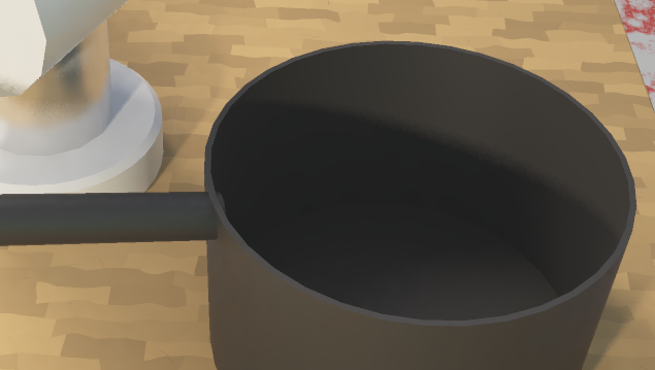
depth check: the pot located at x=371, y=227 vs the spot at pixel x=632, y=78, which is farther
The spot at pixel x=632, y=78.
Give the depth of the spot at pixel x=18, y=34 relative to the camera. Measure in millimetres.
574 millimeters.
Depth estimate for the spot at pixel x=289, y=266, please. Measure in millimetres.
653 millimeters.
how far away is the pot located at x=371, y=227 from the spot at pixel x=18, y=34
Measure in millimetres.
227 millimeters.
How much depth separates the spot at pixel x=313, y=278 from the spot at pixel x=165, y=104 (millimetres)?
112 millimeters.
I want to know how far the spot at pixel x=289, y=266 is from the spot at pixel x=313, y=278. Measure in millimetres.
16 millimeters.
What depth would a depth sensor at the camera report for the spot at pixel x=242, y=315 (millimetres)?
532 millimeters.
